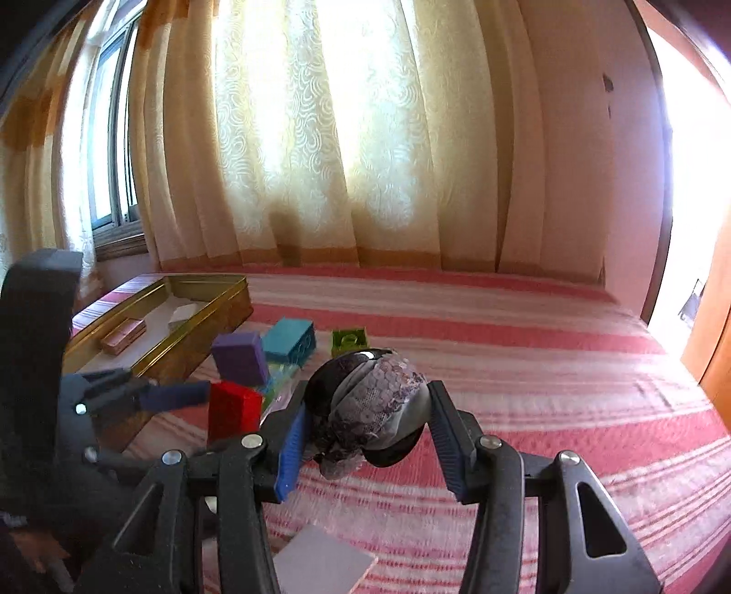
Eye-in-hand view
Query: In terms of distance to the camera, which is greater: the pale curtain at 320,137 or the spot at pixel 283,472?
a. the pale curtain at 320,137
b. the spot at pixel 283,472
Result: a
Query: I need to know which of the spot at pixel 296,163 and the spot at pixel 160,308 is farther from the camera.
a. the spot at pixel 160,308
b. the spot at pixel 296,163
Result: b
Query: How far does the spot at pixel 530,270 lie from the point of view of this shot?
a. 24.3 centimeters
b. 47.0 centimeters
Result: b
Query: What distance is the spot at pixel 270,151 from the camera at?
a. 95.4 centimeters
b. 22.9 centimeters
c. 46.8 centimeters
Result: c
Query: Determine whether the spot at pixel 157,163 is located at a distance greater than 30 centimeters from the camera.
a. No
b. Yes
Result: b
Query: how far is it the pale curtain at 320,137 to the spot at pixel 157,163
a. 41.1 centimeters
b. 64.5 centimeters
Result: a
